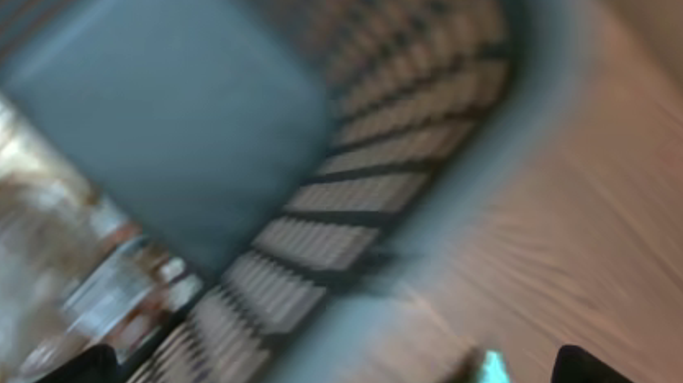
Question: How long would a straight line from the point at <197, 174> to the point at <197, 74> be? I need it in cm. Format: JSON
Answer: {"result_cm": 8.5}

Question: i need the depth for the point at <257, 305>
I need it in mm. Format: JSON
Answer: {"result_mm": 299}

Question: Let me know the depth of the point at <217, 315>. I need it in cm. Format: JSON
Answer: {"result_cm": 34.6}

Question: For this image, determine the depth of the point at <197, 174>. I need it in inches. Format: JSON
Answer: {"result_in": 17.2}

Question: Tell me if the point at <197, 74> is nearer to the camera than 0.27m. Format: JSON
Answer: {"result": false}

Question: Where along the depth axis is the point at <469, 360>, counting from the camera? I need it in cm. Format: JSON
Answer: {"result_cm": 50.5}

